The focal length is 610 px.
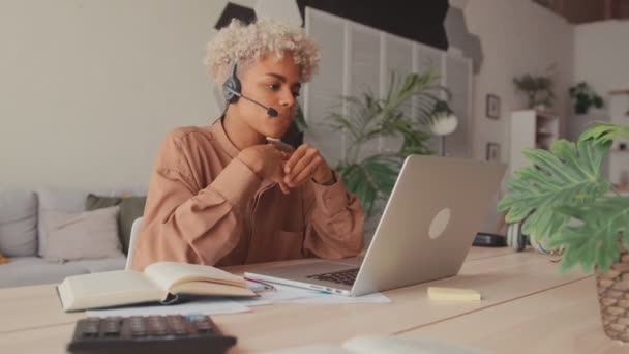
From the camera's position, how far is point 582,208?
28.0 inches

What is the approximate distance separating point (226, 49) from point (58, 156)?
2.19m

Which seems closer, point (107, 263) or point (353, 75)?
point (107, 263)

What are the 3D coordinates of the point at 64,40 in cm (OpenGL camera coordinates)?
(-145, 79, -356)

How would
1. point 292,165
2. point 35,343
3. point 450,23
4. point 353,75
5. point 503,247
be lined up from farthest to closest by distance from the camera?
1. point 450,23
2. point 353,75
3. point 503,247
4. point 292,165
5. point 35,343

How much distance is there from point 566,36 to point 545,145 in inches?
74.7

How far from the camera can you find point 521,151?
3.16 feet

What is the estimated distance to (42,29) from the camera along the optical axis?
3475 mm

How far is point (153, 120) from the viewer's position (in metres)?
3.95

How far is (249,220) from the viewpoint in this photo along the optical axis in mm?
1715

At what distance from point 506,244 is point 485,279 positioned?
0.80 meters

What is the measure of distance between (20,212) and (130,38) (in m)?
1.25

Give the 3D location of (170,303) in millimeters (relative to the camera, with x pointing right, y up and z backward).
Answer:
(-233, -205, -994)

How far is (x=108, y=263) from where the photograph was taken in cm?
320

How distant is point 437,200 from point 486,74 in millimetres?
6063

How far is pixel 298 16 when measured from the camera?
467 cm

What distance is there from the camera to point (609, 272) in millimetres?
806

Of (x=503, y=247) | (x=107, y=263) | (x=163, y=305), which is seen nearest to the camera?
(x=163, y=305)

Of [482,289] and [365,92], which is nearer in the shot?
[482,289]

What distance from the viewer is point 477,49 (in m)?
6.63

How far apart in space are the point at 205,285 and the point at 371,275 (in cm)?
30

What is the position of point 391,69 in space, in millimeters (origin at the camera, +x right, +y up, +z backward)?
(698, 969, -5566)

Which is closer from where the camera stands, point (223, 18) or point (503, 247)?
point (503, 247)
